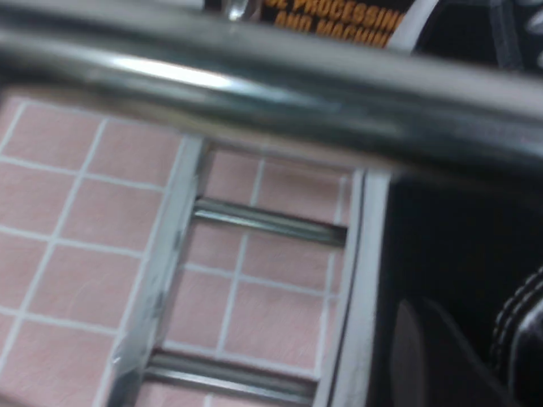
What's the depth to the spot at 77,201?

0.274 m

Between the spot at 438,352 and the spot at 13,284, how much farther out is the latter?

0.156 m

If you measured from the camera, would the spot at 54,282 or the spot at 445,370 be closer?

the spot at 445,370

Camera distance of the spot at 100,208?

0.274 m

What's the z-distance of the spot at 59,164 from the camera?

0.285 m

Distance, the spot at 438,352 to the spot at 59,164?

0.247 m

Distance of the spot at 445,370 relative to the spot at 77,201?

0.231 m

